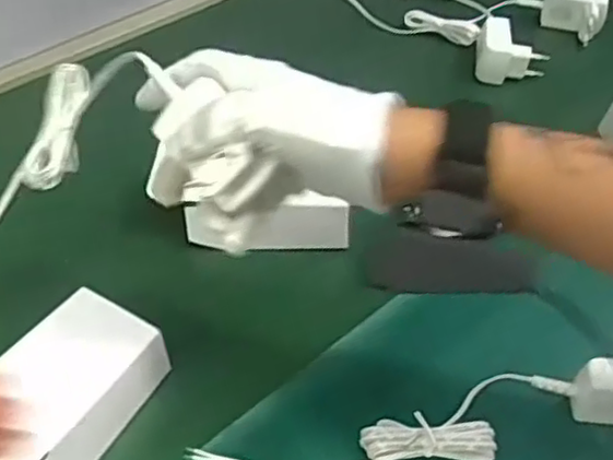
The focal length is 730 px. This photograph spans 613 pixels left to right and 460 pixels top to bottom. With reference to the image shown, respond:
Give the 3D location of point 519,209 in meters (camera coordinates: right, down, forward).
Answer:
(0.093, -0.009, 0.320)

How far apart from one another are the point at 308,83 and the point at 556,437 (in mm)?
254

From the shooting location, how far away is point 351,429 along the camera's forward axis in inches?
16.98

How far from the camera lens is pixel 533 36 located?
76.7 centimetres

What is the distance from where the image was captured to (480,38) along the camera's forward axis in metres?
0.70

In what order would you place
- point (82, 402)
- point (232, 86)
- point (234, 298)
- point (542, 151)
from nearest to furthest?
point (542, 151), point (232, 86), point (82, 402), point (234, 298)

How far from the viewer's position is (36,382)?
0.42 m

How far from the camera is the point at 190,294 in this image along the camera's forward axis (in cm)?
56.6

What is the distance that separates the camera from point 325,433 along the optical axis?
430mm

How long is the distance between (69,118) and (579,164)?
0.28 meters

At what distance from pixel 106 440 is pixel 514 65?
47.6 cm

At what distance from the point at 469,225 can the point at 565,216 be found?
0.150ft

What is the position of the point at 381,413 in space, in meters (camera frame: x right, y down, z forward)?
(0.044, 0.107, 0.435)

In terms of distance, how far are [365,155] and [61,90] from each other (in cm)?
20.5

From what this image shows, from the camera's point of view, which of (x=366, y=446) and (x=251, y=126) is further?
(x=366, y=446)

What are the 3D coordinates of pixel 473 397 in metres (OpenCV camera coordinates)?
(0.099, 0.099, 0.440)

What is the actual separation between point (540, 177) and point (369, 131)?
7.5 cm

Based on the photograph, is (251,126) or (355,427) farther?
(355,427)

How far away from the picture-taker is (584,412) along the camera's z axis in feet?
1.44

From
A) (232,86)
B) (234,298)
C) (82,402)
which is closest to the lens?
(232,86)

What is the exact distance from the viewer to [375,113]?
1.064ft

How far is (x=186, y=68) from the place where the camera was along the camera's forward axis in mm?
373

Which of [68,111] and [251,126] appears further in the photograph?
[68,111]
